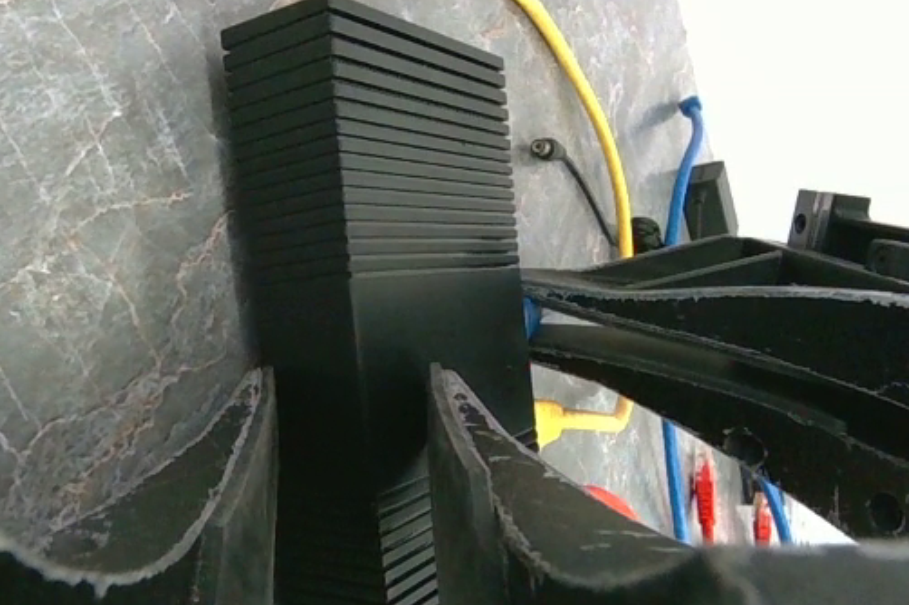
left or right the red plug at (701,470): Right.
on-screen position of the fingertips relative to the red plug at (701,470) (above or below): Above.
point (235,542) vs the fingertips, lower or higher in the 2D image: Lower.
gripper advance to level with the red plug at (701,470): 132 millimeters.
